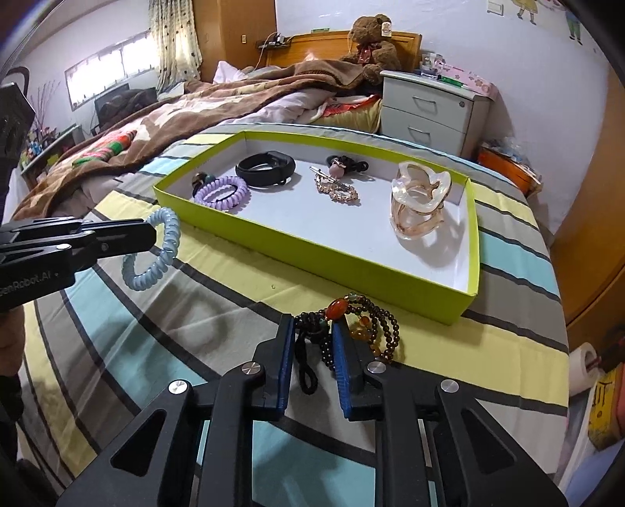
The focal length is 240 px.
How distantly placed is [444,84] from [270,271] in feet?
3.16

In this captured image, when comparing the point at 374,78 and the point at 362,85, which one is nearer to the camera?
the point at 374,78

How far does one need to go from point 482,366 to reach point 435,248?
0.10 m

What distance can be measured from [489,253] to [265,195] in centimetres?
21.0

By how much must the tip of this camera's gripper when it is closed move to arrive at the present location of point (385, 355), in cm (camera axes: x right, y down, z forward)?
(3.7, 1.2, -1.6)

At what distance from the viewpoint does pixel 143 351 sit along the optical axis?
0.398 ft

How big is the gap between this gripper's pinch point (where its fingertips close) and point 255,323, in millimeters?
35

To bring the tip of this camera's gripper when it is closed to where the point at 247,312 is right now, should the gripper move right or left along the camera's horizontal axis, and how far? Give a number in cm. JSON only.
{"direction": "left", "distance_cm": 4.0}

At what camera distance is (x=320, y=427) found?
9.8 centimetres

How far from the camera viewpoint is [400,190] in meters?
0.15

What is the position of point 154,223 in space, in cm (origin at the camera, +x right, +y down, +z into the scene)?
(-10.1, -2.5, 13.0)

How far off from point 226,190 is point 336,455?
0.24 m

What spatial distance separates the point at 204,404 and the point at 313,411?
0.06 meters

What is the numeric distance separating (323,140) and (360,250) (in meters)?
0.14

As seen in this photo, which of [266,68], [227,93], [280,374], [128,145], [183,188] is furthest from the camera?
[266,68]

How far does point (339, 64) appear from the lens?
2.843ft

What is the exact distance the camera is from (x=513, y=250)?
0.17m

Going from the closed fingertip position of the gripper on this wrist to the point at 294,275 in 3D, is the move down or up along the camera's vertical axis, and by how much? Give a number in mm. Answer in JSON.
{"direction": "up", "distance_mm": 27}

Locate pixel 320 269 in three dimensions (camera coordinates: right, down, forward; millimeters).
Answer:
(6, 5, 148)

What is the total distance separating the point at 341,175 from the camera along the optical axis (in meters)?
0.23

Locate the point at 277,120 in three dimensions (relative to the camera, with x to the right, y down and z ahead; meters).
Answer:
(-0.101, -0.429, 0.632)

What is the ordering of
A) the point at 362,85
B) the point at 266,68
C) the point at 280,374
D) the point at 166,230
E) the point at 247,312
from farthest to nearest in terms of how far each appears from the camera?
the point at 266,68 > the point at 362,85 > the point at 247,312 > the point at 166,230 > the point at 280,374

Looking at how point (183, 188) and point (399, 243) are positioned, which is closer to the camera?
point (399, 243)

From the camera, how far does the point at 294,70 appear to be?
0.98 m

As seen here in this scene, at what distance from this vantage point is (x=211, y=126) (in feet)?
1.90

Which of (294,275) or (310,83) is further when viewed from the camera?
(310,83)

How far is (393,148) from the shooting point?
296 mm
